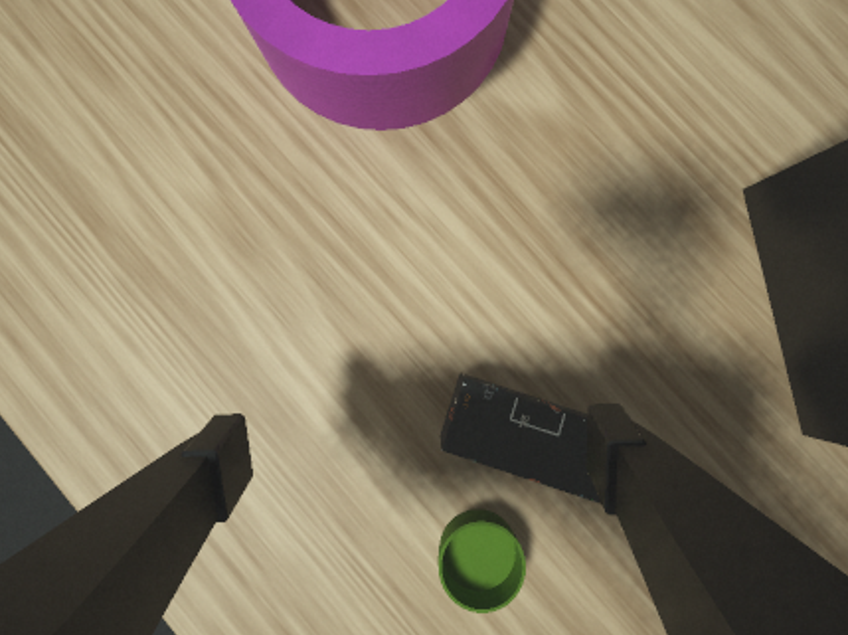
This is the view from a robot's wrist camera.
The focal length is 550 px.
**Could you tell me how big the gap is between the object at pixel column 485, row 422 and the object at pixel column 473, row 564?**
Around 2.1 centimetres.

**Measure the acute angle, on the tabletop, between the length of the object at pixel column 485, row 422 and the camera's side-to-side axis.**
Around 18 degrees.

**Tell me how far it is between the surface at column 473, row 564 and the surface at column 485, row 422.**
Around 6.4 centimetres.

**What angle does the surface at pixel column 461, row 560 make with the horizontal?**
Around 0 degrees.

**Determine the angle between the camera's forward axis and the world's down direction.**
Around 2 degrees.

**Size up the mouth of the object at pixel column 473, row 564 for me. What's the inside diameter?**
Around 2.9 centimetres.

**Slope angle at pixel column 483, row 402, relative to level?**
Around 0 degrees.

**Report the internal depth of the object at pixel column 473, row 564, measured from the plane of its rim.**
Around 1.4 centimetres.

